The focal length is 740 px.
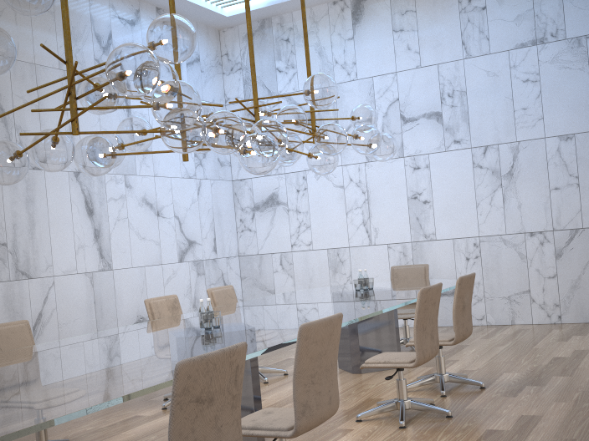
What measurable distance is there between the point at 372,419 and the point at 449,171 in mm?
5631

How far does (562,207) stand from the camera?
980 cm

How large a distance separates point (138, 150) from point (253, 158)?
1279mm

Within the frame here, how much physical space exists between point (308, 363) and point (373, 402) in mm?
2600

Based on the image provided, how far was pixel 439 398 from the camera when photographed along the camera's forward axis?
6103mm

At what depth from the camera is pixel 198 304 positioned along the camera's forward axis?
11.1 meters

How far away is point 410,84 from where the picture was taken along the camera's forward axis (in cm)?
1079

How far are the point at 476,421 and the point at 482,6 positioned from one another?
6.78m

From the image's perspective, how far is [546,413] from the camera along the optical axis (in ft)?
17.4

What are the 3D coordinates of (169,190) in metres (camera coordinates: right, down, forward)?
(-1.81, -0.43, 10.79)

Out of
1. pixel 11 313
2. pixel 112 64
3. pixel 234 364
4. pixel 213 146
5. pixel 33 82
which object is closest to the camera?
pixel 234 364

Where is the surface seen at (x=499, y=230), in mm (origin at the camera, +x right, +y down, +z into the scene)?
(2839, 134, 10206)

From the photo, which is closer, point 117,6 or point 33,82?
point 33,82

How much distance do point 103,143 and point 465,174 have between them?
6537mm

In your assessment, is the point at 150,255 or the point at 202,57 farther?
the point at 202,57

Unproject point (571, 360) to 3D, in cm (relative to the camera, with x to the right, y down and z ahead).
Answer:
(273, 138, 723)

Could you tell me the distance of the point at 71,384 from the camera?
11.3 ft

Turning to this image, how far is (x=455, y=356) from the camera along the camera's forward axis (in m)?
8.07

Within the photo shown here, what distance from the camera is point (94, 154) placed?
4975 mm

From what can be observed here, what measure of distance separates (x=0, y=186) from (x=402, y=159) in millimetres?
5515

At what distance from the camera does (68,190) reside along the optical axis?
9056 mm

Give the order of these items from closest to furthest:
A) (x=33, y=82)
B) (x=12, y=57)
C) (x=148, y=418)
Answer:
(x=12, y=57)
(x=148, y=418)
(x=33, y=82)

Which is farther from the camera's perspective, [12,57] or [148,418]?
[148,418]
